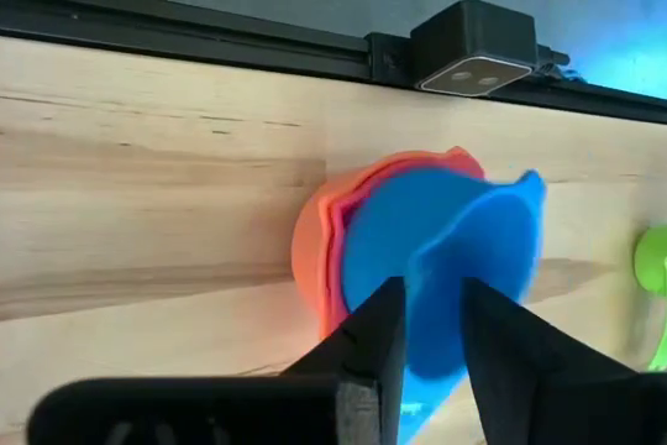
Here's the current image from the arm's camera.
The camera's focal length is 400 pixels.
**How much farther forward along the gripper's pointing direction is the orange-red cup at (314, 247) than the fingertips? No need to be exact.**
~4 centimeters

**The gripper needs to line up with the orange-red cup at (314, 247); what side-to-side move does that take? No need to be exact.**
4 centimeters to the left

